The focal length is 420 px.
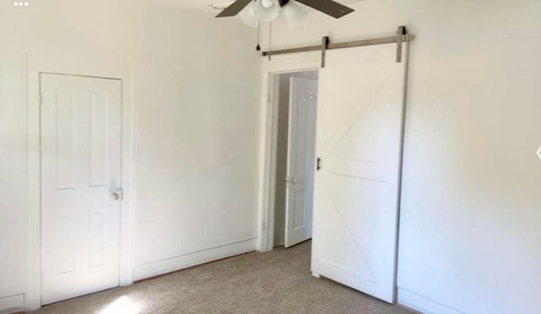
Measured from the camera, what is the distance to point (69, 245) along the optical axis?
3514 mm

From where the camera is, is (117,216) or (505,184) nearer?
(505,184)

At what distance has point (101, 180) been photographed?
366 centimetres

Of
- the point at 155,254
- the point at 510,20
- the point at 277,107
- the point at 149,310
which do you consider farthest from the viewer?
the point at 277,107

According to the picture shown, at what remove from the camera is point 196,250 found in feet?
14.5

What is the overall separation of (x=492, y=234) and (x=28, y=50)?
3.74m

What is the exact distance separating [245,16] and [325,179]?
1968 mm

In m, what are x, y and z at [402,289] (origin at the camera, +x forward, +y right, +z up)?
(3.57, 1.14, -1.14)

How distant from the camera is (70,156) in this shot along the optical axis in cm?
347

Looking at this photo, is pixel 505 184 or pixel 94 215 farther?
pixel 94 215

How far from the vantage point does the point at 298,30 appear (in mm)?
4363

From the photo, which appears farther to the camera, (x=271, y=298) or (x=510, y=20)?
(x=271, y=298)

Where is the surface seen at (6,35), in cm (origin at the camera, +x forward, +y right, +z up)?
(312, -198, 91)

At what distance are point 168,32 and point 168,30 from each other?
0.02 metres

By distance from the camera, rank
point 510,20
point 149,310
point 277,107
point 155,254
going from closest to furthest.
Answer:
point 510,20, point 149,310, point 155,254, point 277,107

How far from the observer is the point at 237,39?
4.53m

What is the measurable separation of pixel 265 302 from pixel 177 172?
154 centimetres

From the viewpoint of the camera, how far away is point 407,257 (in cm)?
350

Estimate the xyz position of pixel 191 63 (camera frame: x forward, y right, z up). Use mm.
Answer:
(4172, -794, 935)

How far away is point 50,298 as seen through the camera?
3.44m

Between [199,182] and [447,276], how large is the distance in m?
2.50

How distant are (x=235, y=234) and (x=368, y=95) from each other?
221cm

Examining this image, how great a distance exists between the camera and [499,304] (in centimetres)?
298
